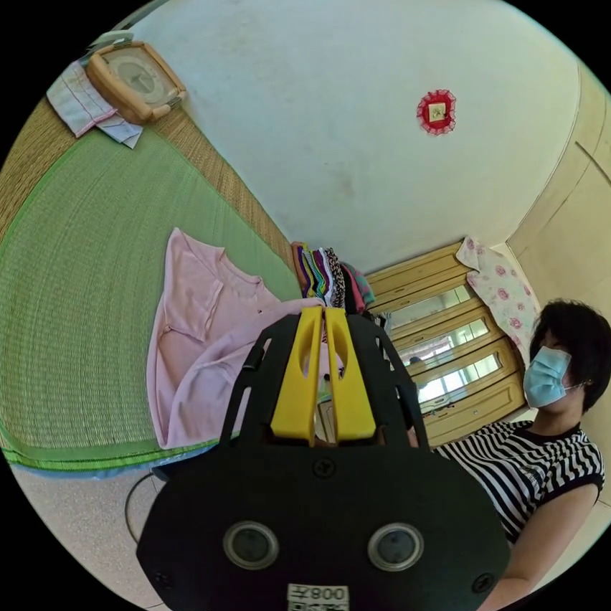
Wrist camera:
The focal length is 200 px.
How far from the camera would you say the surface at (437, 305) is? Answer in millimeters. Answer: 1866mm
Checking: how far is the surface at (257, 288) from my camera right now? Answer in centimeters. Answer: 79.3cm
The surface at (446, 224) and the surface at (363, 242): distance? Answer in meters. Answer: 0.919m
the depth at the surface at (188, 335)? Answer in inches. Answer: 15.8in
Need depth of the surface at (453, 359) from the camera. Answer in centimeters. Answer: 165.9cm
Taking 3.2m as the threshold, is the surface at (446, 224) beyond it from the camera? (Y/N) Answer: N
